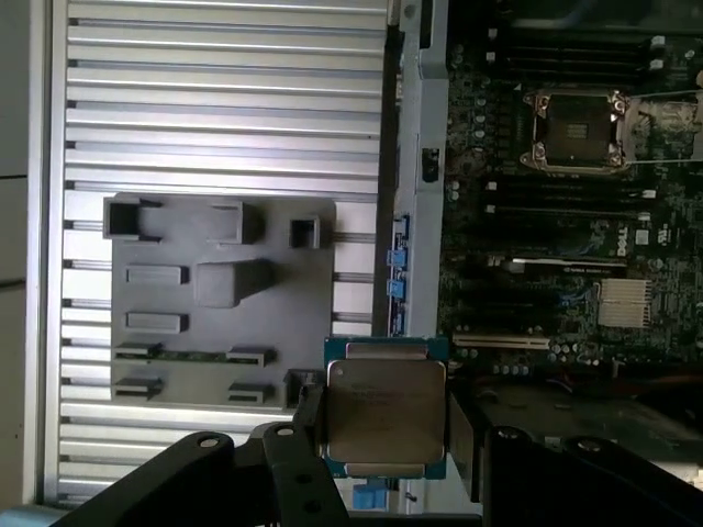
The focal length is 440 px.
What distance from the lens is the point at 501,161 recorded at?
0.400 metres

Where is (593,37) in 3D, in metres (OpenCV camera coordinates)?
(0.221, -0.212, 0.394)

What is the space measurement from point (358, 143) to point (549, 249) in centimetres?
20.7

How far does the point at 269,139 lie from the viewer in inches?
16.67

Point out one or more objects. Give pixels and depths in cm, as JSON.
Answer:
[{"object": "cpu", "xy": [386, 412], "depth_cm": 15.7}]

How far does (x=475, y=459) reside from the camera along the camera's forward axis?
0.386 feet

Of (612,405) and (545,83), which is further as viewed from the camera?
(545,83)

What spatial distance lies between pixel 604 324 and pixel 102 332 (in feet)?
1.608

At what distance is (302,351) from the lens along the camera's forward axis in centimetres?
42.8

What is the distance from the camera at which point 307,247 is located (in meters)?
0.407

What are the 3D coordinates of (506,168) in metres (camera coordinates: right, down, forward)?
(0.143, -0.093, 0.401)

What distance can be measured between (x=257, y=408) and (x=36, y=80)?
1.286 feet

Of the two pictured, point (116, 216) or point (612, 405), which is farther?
point (116, 216)

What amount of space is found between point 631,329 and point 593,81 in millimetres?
234

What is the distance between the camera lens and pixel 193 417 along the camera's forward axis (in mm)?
438

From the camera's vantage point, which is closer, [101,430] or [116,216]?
[116,216]

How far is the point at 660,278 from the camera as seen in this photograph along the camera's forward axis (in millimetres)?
407

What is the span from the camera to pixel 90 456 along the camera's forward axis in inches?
17.50
